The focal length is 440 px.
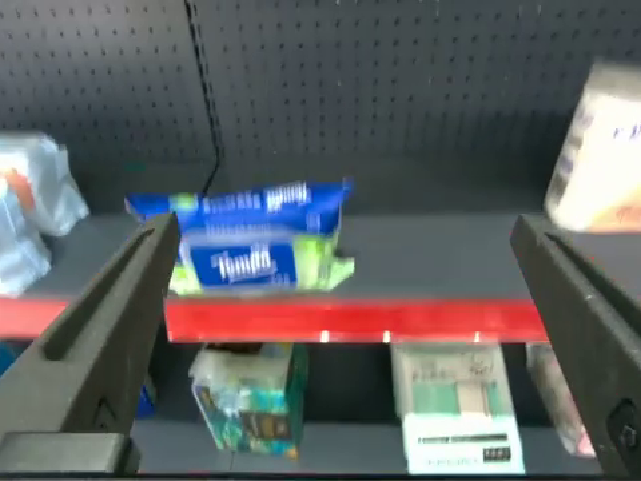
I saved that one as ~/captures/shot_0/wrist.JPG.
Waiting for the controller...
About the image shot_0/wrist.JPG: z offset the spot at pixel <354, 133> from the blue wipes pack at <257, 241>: 261 mm
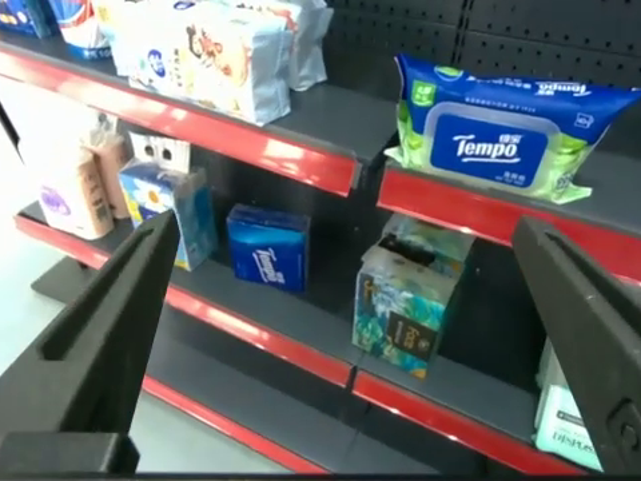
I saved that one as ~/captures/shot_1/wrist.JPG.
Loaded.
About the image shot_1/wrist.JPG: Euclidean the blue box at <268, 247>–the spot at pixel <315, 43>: 384 mm
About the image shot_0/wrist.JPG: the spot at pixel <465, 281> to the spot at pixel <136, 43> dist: 537 mm
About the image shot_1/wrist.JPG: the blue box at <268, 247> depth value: 837 mm
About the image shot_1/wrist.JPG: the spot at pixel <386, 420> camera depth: 1104 mm
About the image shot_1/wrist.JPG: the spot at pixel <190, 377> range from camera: 1218 mm
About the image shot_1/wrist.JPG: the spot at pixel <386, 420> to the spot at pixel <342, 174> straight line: 821 mm
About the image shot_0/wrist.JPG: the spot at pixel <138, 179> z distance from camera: 660 mm
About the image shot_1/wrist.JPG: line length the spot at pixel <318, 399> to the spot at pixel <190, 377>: 364 mm
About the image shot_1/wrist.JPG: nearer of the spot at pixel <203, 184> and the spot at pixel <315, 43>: The spot at pixel <315, 43>
